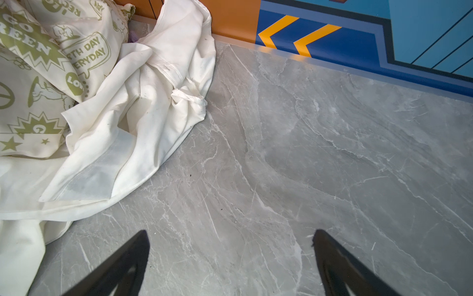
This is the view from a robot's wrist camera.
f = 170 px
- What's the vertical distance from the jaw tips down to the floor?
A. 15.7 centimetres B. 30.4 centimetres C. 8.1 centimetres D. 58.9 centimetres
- A
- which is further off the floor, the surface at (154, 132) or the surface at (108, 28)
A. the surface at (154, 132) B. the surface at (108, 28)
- B
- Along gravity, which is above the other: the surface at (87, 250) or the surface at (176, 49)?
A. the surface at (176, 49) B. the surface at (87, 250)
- A
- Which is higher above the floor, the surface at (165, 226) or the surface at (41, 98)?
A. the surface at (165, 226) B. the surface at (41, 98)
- B
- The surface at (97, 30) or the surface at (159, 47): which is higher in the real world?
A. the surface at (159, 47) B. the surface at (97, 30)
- B
